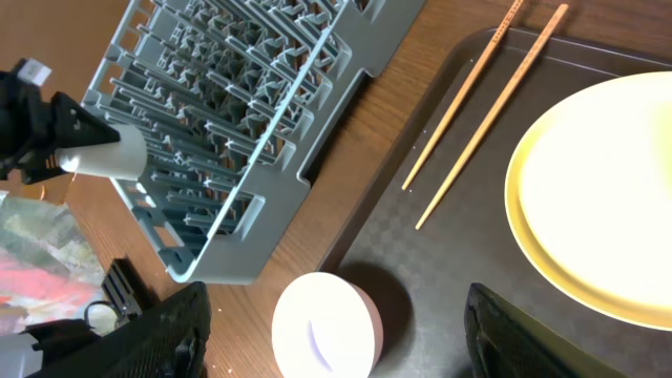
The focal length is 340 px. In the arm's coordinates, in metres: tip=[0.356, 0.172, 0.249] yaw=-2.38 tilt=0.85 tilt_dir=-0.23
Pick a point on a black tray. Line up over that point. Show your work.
Black tray: at (414, 267)
Where the gripper would land: (484, 287)
Gap right in the image ≈ -0.063 m
Gap up in the image ≈ 0.019 m
Image right, in the arm's axes = (cos(yaw), sin(yaw)) = (cos(-2.38), sin(-2.38)) = (-0.724, -0.690)
Image up, in the arm's axes = (-sin(yaw), cos(yaw)) = (0.690, -0.724)
Move = gap right × image right + gap up × image up = -0.063 × (-0.724, -0.690) + 0.019 × (0.690, -0.724) = (0.059, 0.030) m
Target = tip + move = (0.356, 0.172) + (0.059, 0.030) = (0.415, 0.202) m
Length of the move = √(0.059² + 0.030²) = 0.066 m
Lined up before the move (within 0.02 m)? 0.066 ≥ 0.02, so no
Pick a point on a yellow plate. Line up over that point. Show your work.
Yellow plate: at (589, 189)
Where the gripper would land: (484, 287)
Gap right in the image ≈ 0.089 m
Gap up in the image ≈ 0.079 m
Image right, in the arm's axes = (cos(yaw), sin(yaw)) = (cos(-2.38), sin(-2.38)) = (-0.724, -0.690)
Image up, in the arm's axes = (-sin(yaw), cos(yaw)) = (0.690, -0.724)
Move = gap right × image right + gap up × image up = 0.089 × (-0.724, -0.690) + 0.079 × (0.690, -0.724) = (-0.010, -0.119) m
Target = tip + move = (0.356, 0.172) + (-0.010, -0.119) = (0.346, 0.053) m
Length of the move = √((-0.010)² + (-0.119)²) = 0.119 m
Lined up before the move (within 0.02 m)? 0.119 ≥ 0.02, so no
